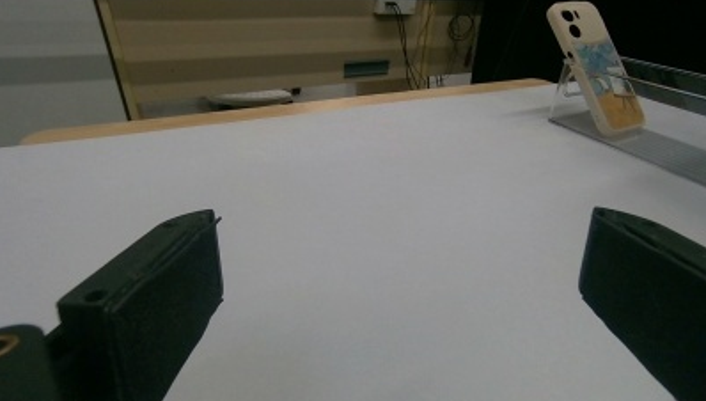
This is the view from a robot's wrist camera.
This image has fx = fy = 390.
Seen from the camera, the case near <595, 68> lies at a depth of 434 millimetres.
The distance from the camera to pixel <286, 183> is 317 millimetres.
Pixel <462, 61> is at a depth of 1804 millimetres.
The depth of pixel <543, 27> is 1255 millimetres.
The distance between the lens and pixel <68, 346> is 57 millimetres.
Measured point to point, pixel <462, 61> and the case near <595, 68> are 1480 millimetres apart.
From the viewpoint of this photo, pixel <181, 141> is 377 millimetres away.
